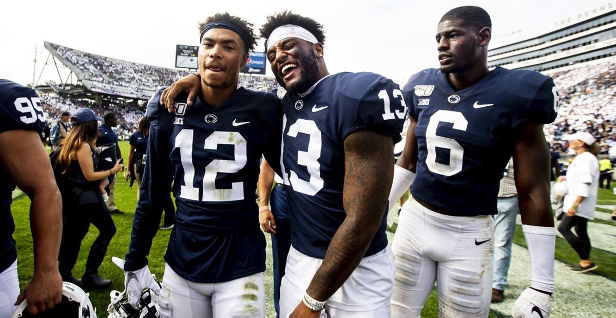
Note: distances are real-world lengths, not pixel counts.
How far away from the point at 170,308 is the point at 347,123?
1.38 m

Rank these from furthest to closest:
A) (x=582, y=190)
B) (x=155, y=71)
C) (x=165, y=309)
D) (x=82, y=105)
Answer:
1. (x=155, y=71)
2. (x=82, y=105)
3. (x=582, y=190)
4. (x=165, y=309)

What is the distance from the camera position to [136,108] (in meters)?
45.2

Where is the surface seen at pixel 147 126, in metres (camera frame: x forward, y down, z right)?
(5.93, -0.55, -2.74)

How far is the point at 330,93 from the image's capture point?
155cm

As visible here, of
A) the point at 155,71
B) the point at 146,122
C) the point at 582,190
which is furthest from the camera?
the point at 155,71

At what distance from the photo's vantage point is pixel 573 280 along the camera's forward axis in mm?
4242

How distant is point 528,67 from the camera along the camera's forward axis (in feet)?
171

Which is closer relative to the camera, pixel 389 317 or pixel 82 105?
pixel 389 317

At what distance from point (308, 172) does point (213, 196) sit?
56cm

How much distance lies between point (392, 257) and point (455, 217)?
0.52 metres

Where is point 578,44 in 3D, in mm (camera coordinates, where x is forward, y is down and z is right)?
(46469, -15332, 36199)

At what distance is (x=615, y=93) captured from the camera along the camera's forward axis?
1012 inches

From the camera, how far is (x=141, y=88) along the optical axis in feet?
149

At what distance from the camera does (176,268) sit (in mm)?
1840

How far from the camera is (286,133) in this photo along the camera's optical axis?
5.64 ft

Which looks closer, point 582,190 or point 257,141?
point 257,141

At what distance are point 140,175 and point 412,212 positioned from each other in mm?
5808

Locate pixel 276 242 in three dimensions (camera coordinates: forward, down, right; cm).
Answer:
(293, 70, -27)

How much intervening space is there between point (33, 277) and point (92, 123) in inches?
104

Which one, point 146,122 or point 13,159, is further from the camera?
point 146,122

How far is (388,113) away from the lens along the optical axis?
1.37 metres

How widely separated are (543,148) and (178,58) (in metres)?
40.7
